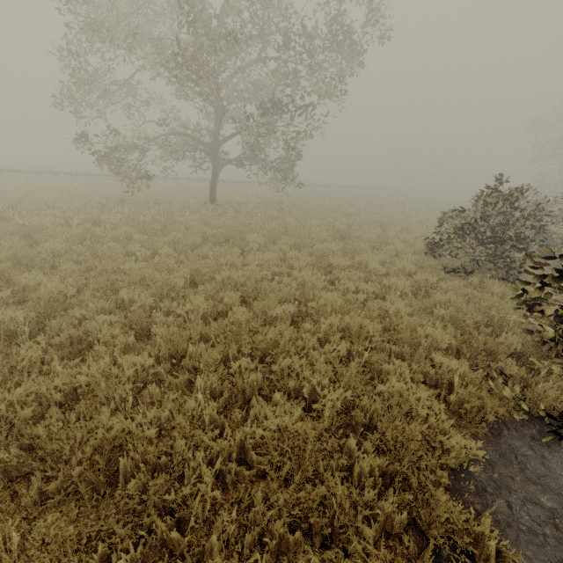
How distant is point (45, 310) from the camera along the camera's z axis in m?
4.90

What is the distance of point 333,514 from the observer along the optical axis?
238cm

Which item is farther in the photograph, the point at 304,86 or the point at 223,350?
the point at 304,86

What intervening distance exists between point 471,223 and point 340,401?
762 cm

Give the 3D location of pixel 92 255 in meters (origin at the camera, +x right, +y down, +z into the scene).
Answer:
(-4.75, -0.65, 7.08)

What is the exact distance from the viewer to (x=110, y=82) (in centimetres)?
1364

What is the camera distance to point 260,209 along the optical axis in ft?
51.3

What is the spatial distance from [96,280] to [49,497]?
15.6ft

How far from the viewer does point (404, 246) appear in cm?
1078

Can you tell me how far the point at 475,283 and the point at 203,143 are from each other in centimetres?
1470

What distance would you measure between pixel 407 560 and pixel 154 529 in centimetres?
213

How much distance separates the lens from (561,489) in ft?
10.2

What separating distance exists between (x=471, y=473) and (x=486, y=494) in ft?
0.70

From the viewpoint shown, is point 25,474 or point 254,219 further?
point 254,219

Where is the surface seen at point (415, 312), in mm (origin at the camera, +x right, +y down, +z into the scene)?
(2759, 642, 5789)

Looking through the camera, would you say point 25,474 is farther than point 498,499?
No

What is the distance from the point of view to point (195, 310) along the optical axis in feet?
17.6

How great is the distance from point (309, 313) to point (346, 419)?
2.69 meters

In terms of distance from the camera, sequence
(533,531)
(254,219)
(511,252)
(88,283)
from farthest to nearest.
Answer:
(254,219) → (511,252) → (88,283) → (533,531)

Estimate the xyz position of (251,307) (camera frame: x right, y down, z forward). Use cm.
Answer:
(-67, 57, 620)

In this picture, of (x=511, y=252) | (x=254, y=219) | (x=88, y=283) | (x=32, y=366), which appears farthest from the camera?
(x=254, y=219)

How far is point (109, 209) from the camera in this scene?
11789 mm

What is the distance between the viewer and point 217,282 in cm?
671
